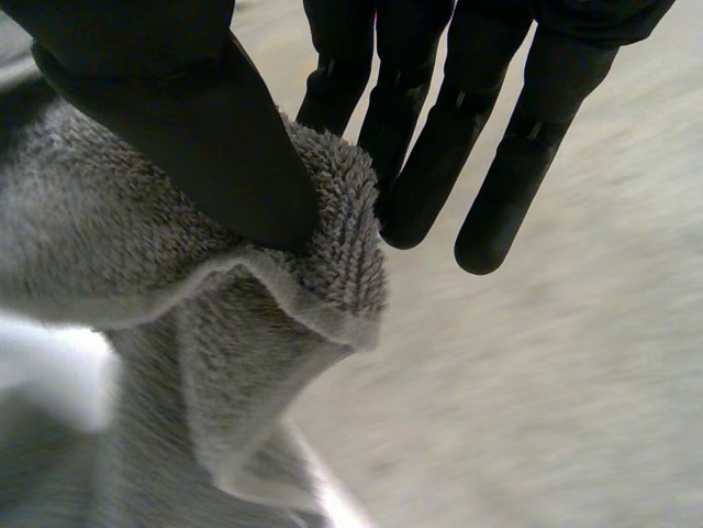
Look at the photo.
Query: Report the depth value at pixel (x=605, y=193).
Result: Approx. 56.7 centimeters
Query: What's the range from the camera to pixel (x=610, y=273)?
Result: Approx. 55.0 centimeters
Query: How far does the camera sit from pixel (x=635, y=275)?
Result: Approx. 54.2 centimeters
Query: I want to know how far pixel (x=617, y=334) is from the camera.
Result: Approx. 53.6 centimeters
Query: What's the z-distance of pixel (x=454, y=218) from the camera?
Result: Approx. 61.8 centimeters
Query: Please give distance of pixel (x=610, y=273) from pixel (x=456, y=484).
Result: Approx. 33.6 centimeters
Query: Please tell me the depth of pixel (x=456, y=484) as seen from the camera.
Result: Approx. 55.8 centimeters
